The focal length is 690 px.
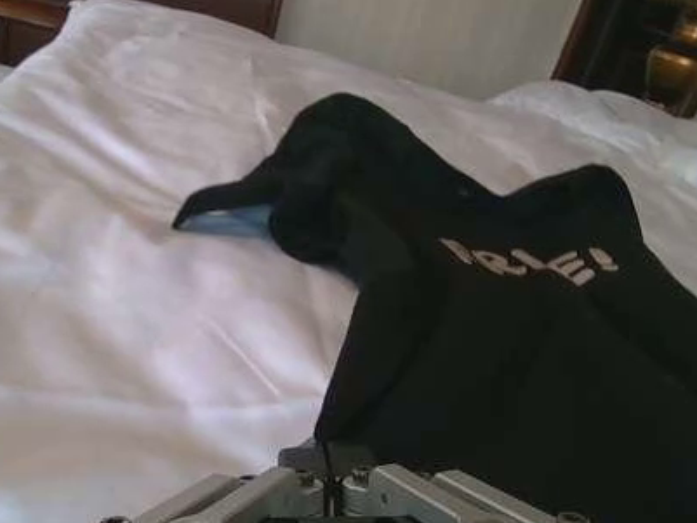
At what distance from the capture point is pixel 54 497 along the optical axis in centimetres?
22.5

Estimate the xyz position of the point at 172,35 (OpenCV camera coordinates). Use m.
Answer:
(-0.318, -0.408, 1.237)

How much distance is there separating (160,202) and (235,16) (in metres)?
2.670

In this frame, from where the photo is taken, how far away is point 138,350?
31.6 centimetres

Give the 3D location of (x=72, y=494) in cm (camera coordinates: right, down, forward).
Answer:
(-9.7, 8.2, 22.8)

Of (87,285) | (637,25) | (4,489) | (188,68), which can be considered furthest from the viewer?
(637,25)

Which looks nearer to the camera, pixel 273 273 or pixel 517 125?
pixel 273 273

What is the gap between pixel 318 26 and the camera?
3502 millimetres

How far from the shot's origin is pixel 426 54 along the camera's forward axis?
3665mm

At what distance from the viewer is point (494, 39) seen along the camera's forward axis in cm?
370.2

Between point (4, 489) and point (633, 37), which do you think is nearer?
point (4, 489)

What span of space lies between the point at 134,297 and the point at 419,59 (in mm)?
3513

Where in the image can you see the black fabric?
(560, 346)

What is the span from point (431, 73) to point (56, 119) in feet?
10.820

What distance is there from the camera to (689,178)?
4.069 feet

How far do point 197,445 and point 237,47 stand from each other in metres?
1.081

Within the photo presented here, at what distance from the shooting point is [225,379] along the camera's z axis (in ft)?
1.016

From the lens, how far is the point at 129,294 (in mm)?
352
